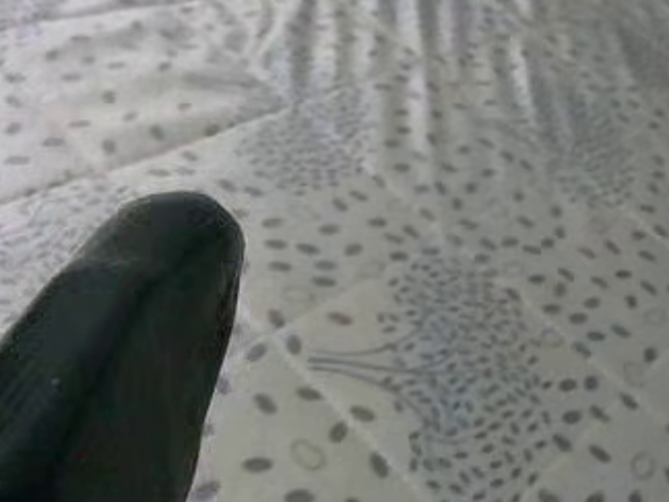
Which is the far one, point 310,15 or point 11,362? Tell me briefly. Of point 310,15 and point 11,362, the more distant from the viewpoint is point 310,15.
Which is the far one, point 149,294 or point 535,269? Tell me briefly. Of point 149,294 and point 535,269, the more distant from the viewpoint is point 535,269.
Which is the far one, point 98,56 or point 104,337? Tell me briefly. Of point 98,56 and point 104,337, the more distant from the viewpoint is point 98,56.
